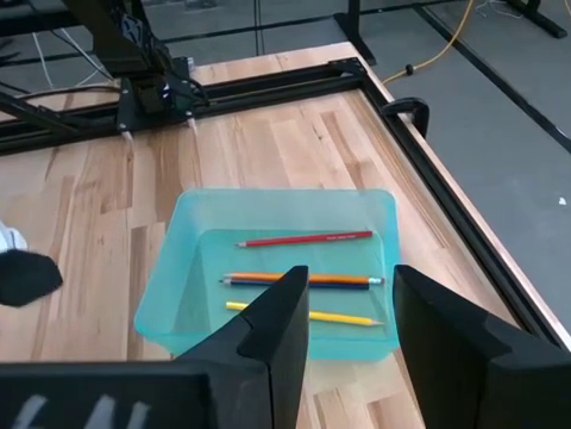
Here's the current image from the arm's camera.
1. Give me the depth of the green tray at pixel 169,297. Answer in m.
0.43
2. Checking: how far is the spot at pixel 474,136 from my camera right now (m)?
1.90
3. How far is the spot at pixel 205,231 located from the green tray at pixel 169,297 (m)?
0.11
